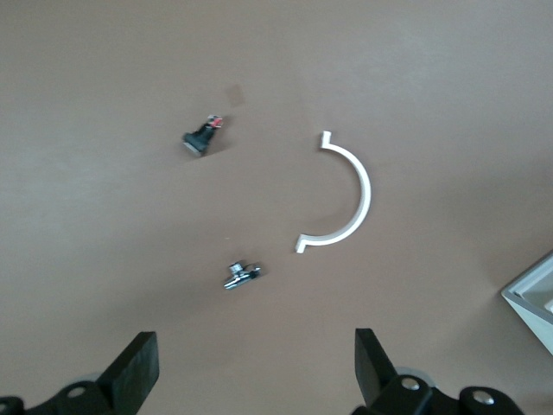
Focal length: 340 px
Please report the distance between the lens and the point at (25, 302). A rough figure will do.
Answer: 56 centimeters
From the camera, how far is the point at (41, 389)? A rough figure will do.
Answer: 59 centimeters
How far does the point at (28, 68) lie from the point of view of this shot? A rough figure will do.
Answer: 49 centimeters
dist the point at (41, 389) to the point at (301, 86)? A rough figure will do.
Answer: 68 centimeters
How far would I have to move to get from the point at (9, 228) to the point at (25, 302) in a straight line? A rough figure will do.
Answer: 13 centimeters
